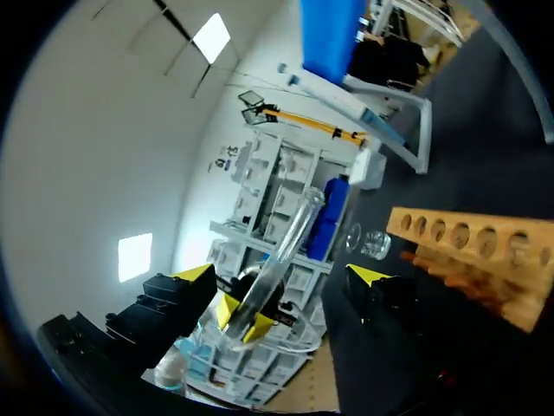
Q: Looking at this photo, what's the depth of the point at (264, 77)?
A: 2.36 meters
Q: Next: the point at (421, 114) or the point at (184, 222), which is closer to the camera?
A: the point at (421, 114)
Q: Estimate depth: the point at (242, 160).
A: 2.41 meters
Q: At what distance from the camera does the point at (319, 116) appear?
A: 2.24 meters
